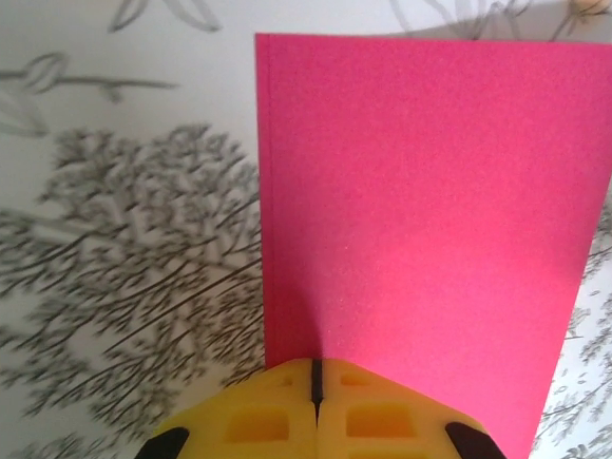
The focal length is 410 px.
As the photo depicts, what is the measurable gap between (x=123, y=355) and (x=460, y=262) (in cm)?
7.9

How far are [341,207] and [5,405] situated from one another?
0.066m

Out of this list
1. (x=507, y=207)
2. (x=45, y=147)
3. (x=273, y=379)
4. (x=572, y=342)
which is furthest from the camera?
(x=572, y=342)

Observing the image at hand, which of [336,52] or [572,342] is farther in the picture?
[572,342]

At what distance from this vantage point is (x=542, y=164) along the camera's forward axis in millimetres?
104

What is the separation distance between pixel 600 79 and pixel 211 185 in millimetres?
102

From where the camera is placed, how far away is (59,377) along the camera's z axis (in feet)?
0.224

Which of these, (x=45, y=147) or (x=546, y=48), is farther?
(x=546, y=48)

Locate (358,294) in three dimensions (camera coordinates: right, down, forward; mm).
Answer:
(12, 14, 91)

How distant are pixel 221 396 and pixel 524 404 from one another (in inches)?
5.11

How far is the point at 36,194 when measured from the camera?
0.188 feet

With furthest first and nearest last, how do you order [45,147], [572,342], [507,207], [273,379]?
[572,342]
[507,207]
[273,379]
[45,147]

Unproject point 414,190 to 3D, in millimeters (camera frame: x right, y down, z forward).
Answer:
(23, -8, 87)

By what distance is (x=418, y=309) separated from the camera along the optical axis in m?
0.102

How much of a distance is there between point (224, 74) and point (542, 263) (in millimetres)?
108

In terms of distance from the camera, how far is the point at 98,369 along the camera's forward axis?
7.1 centimetres

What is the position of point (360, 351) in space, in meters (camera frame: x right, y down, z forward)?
(0.013, 0.029, 0.098)

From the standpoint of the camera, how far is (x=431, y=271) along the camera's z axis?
0.099 meters

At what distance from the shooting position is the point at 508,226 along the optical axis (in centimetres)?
10.7

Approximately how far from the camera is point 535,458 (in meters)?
0.177

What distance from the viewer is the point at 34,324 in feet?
0.208

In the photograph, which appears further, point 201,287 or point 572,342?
point 572,342

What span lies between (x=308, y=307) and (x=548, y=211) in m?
0.075
